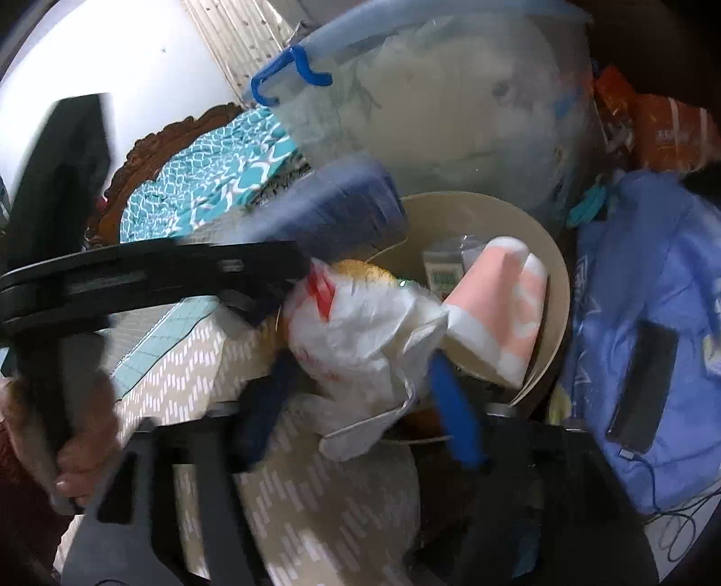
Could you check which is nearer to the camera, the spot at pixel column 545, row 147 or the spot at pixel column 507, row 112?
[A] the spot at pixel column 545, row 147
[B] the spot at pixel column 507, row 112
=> [B]
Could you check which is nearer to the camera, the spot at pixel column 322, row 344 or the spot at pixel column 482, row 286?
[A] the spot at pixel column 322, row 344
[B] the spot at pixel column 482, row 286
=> [A]
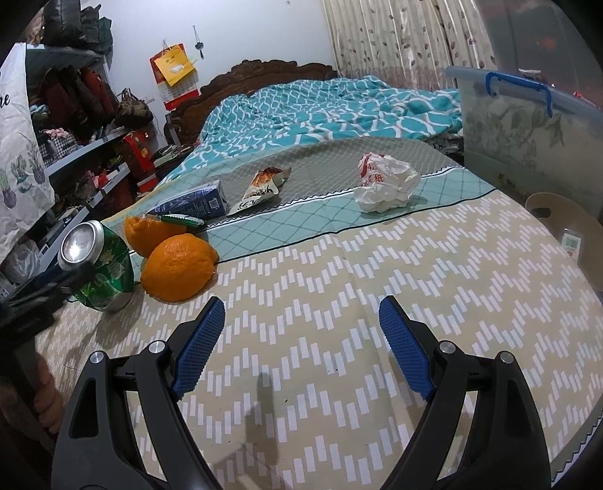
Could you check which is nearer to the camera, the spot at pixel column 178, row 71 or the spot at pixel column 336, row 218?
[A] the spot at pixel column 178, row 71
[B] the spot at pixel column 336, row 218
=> [B]
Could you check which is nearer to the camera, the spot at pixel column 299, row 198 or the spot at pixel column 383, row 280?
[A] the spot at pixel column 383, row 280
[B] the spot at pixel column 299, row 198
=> [A]
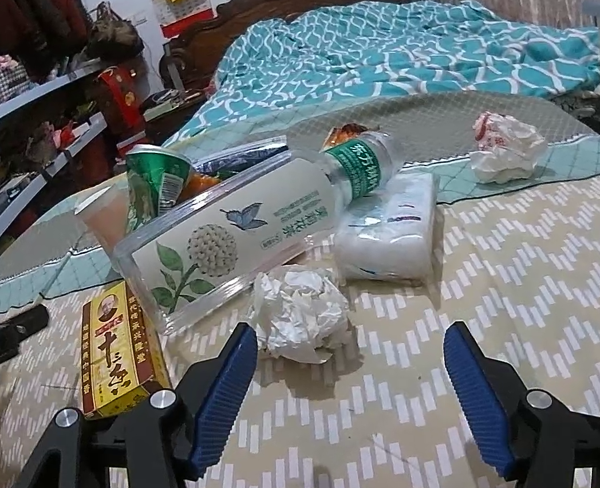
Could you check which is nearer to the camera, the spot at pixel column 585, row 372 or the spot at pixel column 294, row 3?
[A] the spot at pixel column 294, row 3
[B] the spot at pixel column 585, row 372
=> [B]
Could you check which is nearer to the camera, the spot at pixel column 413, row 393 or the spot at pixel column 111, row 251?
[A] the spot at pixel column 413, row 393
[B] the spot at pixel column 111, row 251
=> [A]
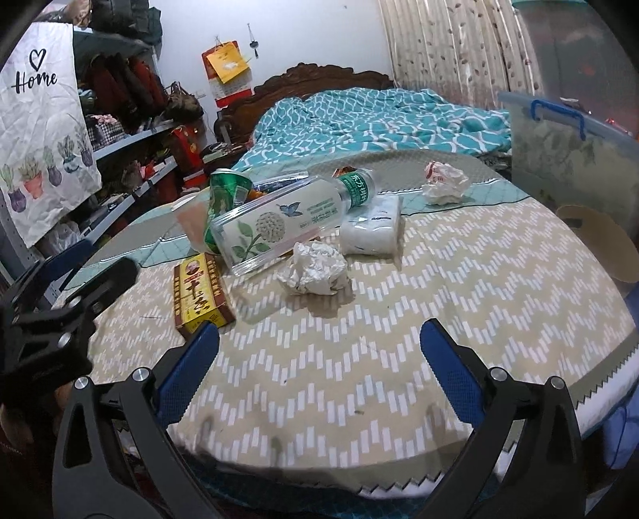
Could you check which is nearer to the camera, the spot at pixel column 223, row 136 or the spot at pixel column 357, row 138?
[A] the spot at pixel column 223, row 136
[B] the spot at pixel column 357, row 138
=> [B]
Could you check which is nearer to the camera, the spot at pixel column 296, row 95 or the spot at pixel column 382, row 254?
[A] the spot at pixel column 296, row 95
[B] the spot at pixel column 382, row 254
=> [B]
